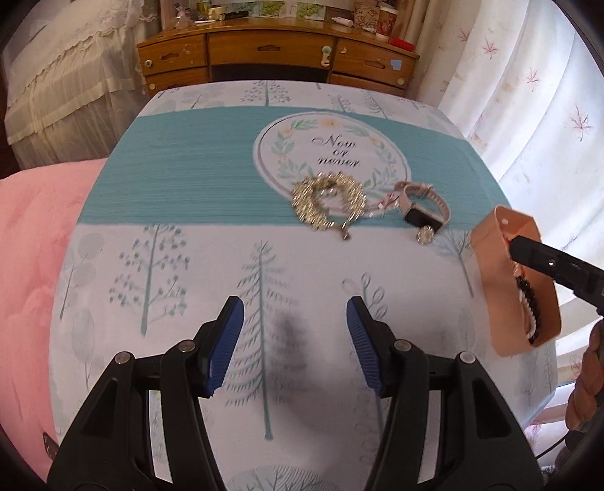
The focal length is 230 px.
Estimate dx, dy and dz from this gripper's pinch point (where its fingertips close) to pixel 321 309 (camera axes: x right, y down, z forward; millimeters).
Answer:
(20, 22, 47)

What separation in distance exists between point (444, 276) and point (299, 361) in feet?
0.55

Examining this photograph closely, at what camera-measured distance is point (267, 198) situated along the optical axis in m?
0.23

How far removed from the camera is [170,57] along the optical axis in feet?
2.11

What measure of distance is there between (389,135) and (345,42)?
0.66 metres

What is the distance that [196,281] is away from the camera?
17.9cm

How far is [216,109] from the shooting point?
319 mm

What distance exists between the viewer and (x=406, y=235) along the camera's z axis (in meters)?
0.22

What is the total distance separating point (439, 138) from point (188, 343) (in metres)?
0.47

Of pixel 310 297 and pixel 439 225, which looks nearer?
pixel 310 297

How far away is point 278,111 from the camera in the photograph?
323 millimetres

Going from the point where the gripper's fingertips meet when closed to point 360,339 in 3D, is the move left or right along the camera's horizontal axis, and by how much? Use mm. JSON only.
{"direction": "right", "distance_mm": 29}

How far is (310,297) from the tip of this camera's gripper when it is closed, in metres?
0.06

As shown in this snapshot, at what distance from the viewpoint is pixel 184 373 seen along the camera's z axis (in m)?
0.06

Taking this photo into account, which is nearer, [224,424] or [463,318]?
[224,424]

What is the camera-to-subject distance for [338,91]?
38.9 cm

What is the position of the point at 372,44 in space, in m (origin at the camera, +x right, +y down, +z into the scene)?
(0.290, -0.738, 0.623)

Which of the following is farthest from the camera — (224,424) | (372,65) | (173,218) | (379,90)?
(379,90)

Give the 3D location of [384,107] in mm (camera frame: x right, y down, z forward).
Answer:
(172, -254, 378)

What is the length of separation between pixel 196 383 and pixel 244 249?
143mm

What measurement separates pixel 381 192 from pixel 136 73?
118.2 centimetres

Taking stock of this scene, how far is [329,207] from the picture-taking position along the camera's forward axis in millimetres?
231

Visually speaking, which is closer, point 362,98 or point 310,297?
point 310,297

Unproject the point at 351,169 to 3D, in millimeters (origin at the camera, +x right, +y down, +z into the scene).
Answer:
(66, -82, 265)

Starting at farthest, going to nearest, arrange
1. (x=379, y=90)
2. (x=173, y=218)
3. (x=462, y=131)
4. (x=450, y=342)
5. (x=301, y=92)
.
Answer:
1. (x=379, y=90)
2. (x=462, y=131)
3. (x=301, y=92)
4. (x=173, y=218)
5. (x=450, y=342)

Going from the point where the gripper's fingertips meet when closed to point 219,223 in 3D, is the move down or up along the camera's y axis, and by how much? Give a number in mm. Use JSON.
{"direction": "up", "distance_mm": 48}

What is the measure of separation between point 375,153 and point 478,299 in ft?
0.74
